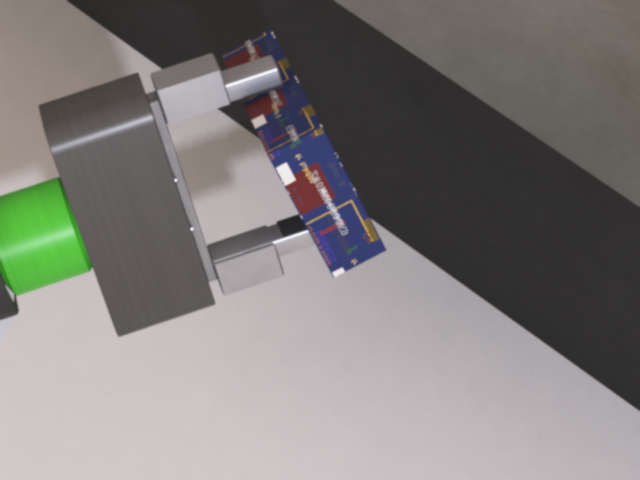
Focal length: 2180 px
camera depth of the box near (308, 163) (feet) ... 4.1
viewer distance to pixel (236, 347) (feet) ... 5.2
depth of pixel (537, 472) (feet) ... 5.1
